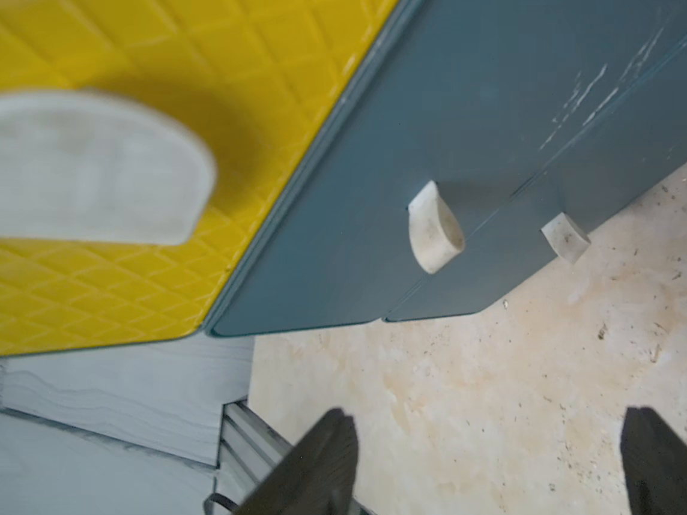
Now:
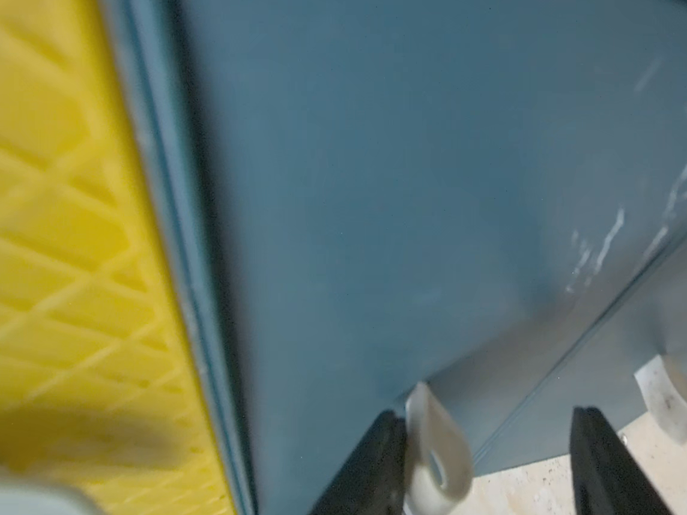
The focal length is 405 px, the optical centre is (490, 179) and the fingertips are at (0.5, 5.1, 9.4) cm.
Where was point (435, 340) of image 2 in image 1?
[457, 152]
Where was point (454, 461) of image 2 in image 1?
[453, 236]
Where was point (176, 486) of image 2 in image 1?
[208, 241]
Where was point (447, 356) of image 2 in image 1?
[452, 174]
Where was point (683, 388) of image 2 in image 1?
[578, 230]
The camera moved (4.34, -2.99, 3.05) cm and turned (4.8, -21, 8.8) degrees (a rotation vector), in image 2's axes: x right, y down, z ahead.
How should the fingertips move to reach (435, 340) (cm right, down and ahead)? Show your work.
In image 1: (457, 152)
Lens distortion: small
Without the rotation = (457, 152) rotated by (-4.8, 21, -8.8) degrees = (607, 180)
Shift in x = 607 − 435 = 172 px
Pixels from centre = 607 − 490 = 117 px
Depth = (focal length × move right − pixels from centre × move ahead) / shift = (405 × 4.34 − 117 × 3.05) / 172 = (1757.7 − 356.85) / 172 = 1400.85 / 172 = 8.1 cm
Right of the camera ≈ -1.1 cm
Down from the camera ≈ 3.0 cm
Offset = (right, down, depth) − fingertips = (-1.1, 3.0, 8.1) − (0.5, 5.1, 9.4) = (-1.6, -2.1, -1.3) cm
If I closed now, would that point be between the fingertips? no
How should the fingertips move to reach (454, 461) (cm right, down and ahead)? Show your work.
In image 1: (453, 236)
Lens distortion: small
Without the rotation = (453, 236) rotated by (-4.8, 21, -8.8) degrees = (617, 268)
Shift in y = 268 − 461 = -193 px
Pixels from centre = 268 − 179 = 89 px
Depth = (focal length × move down − pixels from centre × move ahead) / shift = (405 × (-2.99) − 89 × 3.05) / (-193) = (-1210.95 − 271.45) / (-193) = -1482.4 / (-193) = 7.7 cm
Right of the camera ≈ -0.7 cm
Down from the camera ≈ 5.0 cm
Offset = (right, down, depth) − fingertips = (-0.7, 5.0, 7.7) − (0.5, 5.1, 9.4) = (-1.2, -0.1, -1.7) cm
If I closed now, would that point be between the fingertips? yes
